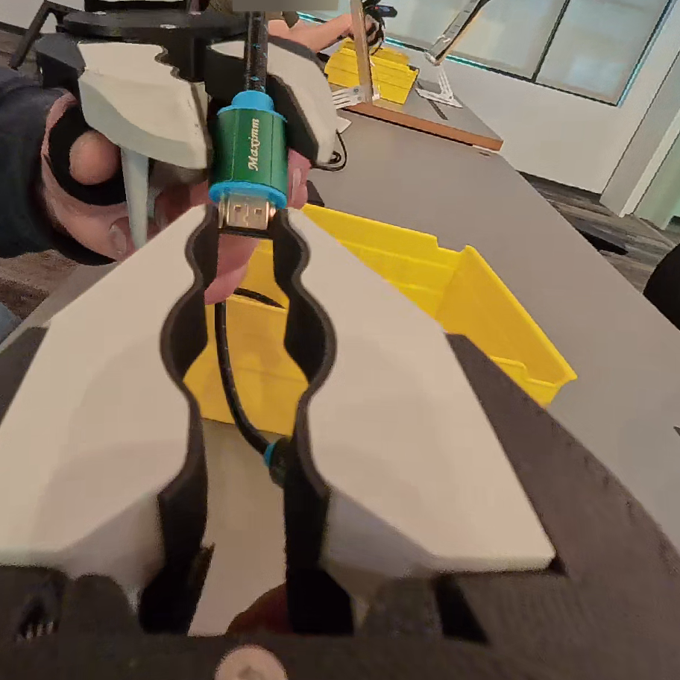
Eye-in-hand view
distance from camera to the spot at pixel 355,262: 11.2 centimeters
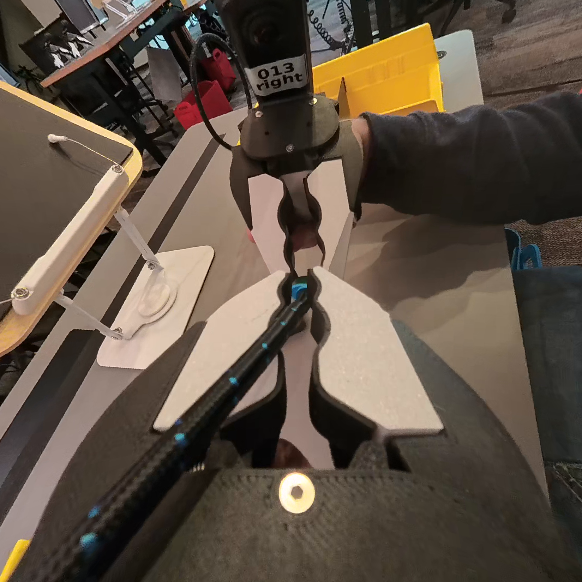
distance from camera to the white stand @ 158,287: 49.4 centimeters
